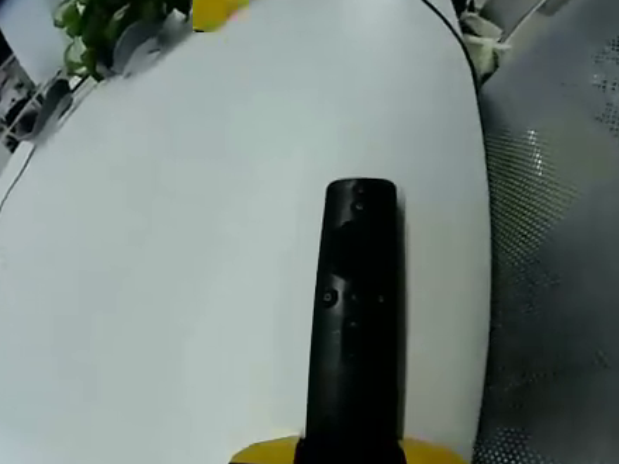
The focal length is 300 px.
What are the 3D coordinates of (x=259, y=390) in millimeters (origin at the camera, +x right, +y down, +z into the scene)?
(-26, 73, 125)

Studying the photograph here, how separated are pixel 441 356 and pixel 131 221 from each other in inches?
8.83

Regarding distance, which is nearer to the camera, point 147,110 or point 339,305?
point 339,305

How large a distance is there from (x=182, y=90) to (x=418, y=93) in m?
0.244

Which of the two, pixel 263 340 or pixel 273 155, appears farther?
pixel 273 155

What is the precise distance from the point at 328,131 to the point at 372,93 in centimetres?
5.7

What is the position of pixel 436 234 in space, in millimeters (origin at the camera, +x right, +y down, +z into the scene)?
(67, -1, 148)

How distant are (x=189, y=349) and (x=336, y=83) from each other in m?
0.224

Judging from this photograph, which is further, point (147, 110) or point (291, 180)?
point (147, 110)

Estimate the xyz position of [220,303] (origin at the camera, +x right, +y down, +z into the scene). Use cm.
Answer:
(-4.9, 3.6, 15.2)

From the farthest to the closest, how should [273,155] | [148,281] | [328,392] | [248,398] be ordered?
[273,155]
[148,281]
[248,398]
[328,392]

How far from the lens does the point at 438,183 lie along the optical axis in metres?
0.163

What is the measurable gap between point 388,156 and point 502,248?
0.088 metres

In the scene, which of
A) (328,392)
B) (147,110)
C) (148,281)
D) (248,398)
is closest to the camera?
(328,392)

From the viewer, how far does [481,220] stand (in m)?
0.147

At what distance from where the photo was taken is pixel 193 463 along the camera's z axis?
111mm

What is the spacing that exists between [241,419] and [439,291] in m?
0.116

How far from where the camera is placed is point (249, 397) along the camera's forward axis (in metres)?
0.124

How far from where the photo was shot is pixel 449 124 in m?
0.188

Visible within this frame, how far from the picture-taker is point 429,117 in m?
0.194

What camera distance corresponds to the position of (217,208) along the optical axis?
0.184 meters

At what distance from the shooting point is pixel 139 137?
0.258 meters

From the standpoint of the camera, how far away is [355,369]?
102 mm
